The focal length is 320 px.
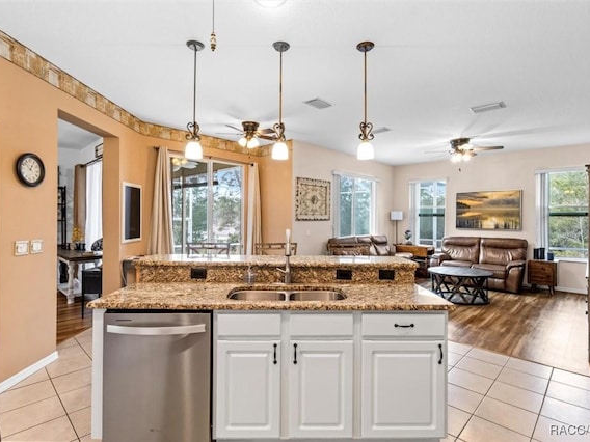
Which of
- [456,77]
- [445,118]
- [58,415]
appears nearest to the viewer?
[58,415]

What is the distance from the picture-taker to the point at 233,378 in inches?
73.4

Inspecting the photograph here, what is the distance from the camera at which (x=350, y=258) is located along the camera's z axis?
8.88ft

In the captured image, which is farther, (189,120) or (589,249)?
(189,120)

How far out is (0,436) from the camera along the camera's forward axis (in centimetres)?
205

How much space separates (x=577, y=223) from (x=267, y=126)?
6156 millimetres

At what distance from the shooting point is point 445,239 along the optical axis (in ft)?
24.0

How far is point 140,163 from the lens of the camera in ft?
15.7

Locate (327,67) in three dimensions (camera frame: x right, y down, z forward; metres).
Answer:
(0.32, -1.48, 3.07)

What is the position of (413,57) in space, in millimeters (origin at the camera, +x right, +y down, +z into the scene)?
(1070, -1472, 2872)

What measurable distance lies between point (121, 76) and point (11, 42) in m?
0.86

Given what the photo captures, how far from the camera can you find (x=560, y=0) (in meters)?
2.11

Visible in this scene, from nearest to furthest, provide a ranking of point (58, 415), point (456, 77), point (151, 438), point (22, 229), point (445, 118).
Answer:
point (151, 438) < point (58, 415) < point (22, 229) < point (456, 77) < point (445, 118)

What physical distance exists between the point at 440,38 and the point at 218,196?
426 cm

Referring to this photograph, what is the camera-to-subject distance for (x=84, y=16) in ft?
7.64

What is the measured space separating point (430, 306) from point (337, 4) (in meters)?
2.06

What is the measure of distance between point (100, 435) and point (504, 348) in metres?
3.75

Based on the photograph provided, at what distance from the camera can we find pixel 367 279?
8.13 feet

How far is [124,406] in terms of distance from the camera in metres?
1.83

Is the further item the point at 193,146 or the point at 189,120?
the point at 189,120

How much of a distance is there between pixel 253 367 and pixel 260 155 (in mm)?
4957

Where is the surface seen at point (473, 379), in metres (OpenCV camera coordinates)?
(1.56, 1.38, 2.79)

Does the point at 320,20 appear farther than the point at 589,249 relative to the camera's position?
No
